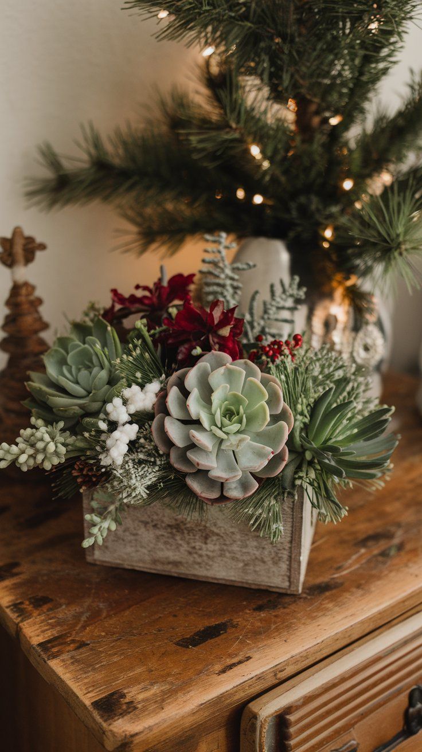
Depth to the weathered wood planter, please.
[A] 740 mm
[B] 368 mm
[A] 740 mm
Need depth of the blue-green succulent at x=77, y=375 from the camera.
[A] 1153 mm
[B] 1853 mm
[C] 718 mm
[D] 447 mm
[C] 718 mm
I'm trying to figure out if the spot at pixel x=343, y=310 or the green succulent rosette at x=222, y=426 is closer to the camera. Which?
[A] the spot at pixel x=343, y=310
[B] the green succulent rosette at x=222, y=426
[B] the green succulent rosette at x=222, y=426
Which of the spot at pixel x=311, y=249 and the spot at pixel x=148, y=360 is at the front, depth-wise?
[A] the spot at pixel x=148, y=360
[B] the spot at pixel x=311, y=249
[A] the spot at pixel x=148, y=360
